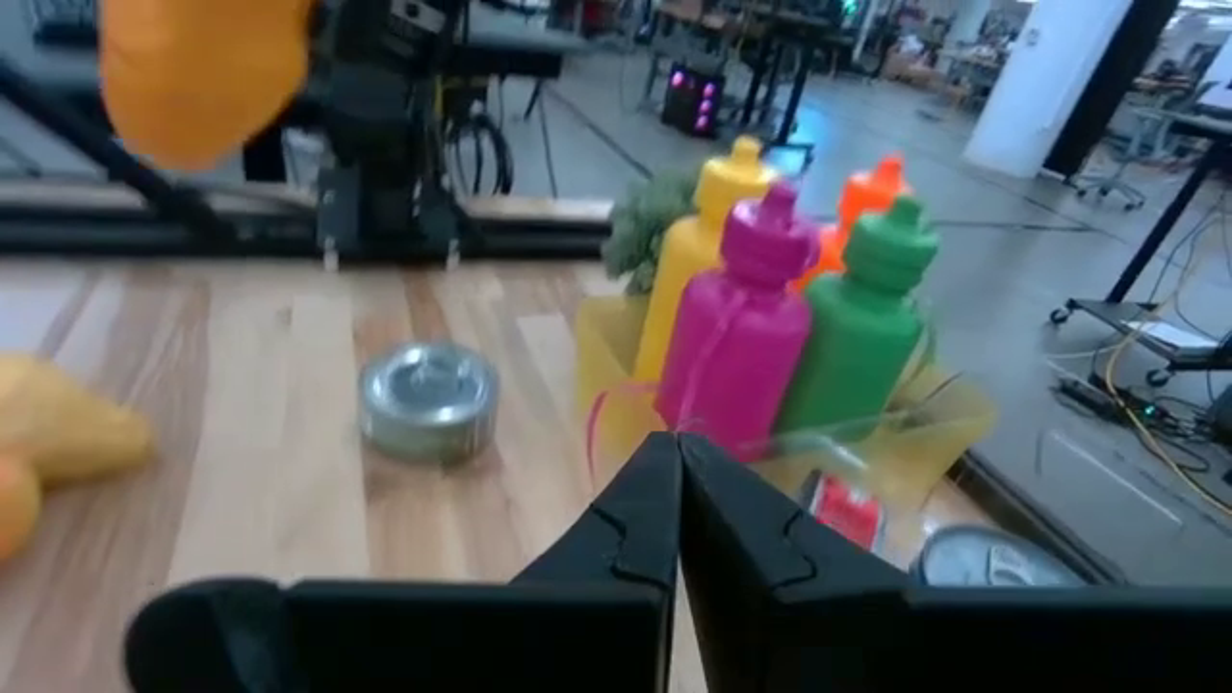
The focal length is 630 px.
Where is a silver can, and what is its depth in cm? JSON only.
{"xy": [428, 401], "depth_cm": 37.8}
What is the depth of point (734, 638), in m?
0.070
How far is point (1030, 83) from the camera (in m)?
5.092
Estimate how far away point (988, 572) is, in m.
0.283
